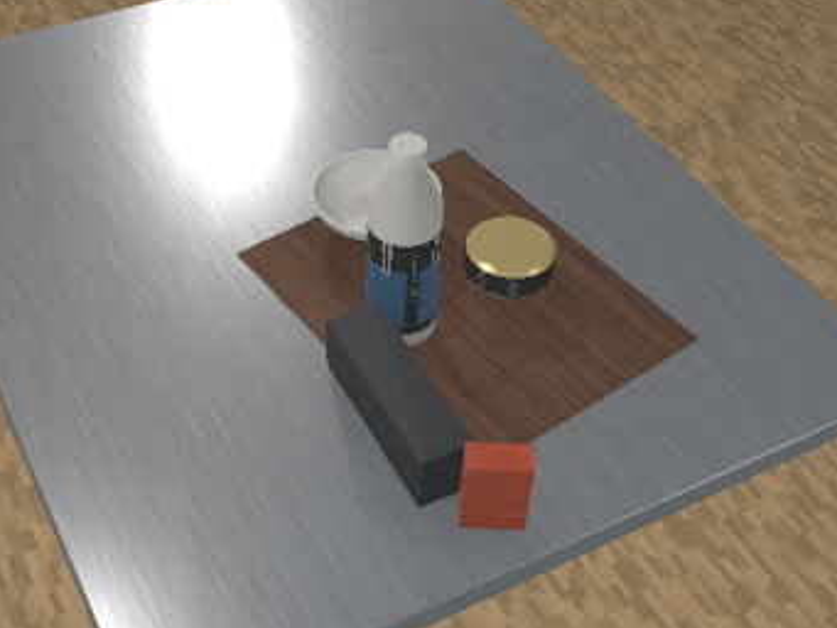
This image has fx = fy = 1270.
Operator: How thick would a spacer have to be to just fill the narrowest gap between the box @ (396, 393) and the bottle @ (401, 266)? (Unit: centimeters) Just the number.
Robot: 0.8
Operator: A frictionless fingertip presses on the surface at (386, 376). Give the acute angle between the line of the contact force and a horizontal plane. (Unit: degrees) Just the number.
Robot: 90
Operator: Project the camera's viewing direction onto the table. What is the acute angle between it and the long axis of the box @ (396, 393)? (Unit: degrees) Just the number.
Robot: 30
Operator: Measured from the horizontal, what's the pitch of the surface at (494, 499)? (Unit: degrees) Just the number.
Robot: 90
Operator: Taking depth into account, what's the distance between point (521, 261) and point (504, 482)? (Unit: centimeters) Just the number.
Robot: 27.9
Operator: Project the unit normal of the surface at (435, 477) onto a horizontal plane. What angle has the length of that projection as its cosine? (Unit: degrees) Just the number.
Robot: 0
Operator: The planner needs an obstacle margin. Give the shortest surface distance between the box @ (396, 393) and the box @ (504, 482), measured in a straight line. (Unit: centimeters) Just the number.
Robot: 0.7
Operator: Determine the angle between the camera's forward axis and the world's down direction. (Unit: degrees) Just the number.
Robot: 45
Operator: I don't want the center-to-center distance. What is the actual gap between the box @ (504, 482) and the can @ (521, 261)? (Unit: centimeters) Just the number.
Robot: 23.2
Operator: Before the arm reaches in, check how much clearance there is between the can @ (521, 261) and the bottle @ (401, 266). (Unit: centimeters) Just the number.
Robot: 5.0
